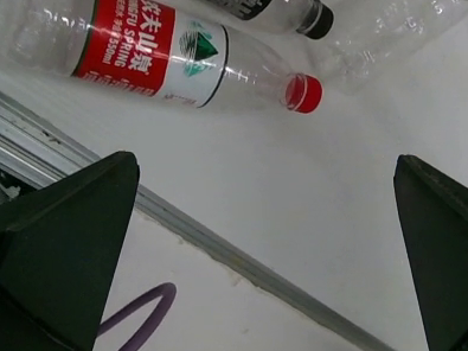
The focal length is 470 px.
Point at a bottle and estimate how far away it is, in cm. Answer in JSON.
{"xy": [77, 26], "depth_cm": 26.5}
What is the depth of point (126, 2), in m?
0.281
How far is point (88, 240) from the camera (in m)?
0.115
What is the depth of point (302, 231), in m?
0.480
